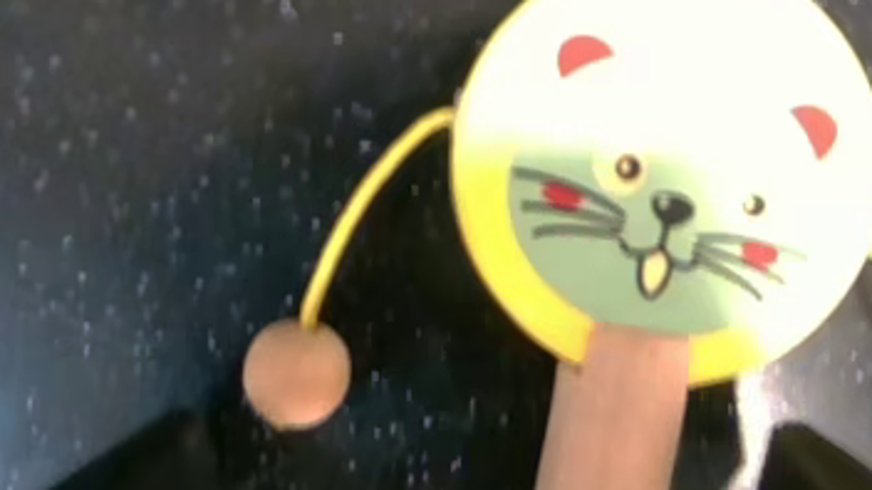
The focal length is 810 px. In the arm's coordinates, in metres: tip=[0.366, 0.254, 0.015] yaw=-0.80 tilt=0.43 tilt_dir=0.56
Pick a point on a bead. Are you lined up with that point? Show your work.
Bead: at (298, 374)
Where the gripper would land: (487, 426)
Offset right in the picture ≈ -0.023 m
Offset up in the picture ≈ 0.010 m
Picture right, in the arm's axes = (cos(yaw), sin(yaw)) = (cos(-0.80), sin(-0.80)) = (0.697, -0.717)
Picture up, in the arm's axes = (-sin(yaw), cos(yaw)) = (0.717, 0.697)
Move = offset right × picture right + offset up × picture up = -0.023 × (0.697, -0.717) + 0.010 × (0.717, 0.697) = (-0.009, 0.023) m
New position = tip + move = (0.366, 0.254) + (-0.009, 0.023) = (0.357, 0.277) m
Distance to move = √((-0.009)² + 0.023²) = 0.025 m
Lined up (within 0.02 m)? 0.025 ≥ 0.02, so no
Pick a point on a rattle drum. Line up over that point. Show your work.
Rattle drum: at (672, 162)
Where the gripper would land: (487, 426)
Offset right in the picture ≈ 0.016 m
Offset up in the picture ≈ 0.034 m
Picture right, in the arm's axes = (cos(yaw), sin(yaw)) = (cos(-0.80), sin(-0.80)) = (0.697, -0.717)
Picture up, in the arm's axes = (-sin(yaw), cos(yaw)) = (0.717, 0.697)
Move = offset right × picture right + offset up × picture up = 0.016 × (0.697, -0.717) + 0.034 × (0.717, 0.697) = (0.036, 0.012) m
New position = tip + move = (0.366, 0.254) + (0.036, 0.012) = (0.402, 0.266) m
Distance to move = √(0.036² + 0.012²) = 0.038 m
Lined up before the move (within 0.02 m)? 0.038 ≥ 0.02, so no
